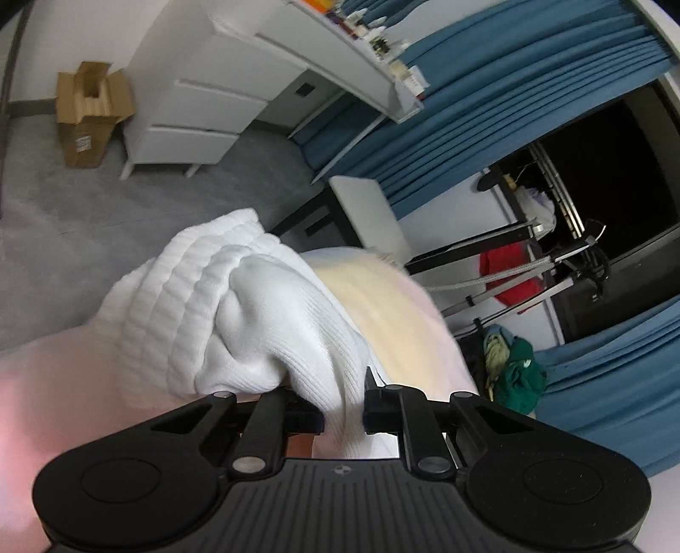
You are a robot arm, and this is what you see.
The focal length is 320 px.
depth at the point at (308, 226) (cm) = 169.0
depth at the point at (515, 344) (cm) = 147.9
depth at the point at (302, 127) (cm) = 186.3
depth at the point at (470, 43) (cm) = 133.6
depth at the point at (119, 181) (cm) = 88.0
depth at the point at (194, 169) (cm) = 113.4
